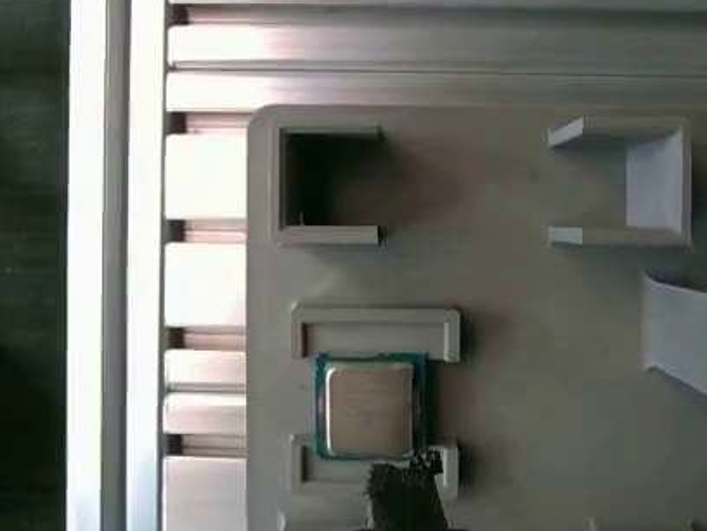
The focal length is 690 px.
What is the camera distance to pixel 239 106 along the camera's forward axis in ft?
0.824

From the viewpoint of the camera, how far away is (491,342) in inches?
9.73

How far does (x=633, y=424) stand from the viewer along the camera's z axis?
248mm

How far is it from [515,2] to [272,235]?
125 mm

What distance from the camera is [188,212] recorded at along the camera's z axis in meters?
0.255

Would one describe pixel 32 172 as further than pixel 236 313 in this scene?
Yes

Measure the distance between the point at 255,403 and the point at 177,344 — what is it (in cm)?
3.8

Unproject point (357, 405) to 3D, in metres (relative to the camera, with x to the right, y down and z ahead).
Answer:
(0.002, 0.047, 0.236)

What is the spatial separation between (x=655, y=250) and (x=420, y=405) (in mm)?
100

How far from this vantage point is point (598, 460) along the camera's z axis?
24.9cm

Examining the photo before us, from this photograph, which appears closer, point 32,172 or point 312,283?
point 312,283

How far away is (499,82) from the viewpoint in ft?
0.809

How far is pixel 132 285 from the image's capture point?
0.848ft

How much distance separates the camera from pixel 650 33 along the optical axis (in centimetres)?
24.4

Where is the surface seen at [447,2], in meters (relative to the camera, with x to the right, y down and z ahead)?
(0.034, -0.096, 0.244)

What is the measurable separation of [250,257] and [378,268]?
0.152 ft

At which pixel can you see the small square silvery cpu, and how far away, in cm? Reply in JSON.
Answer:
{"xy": [369, 408], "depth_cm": 23.6}

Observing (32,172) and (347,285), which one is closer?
(347,285)
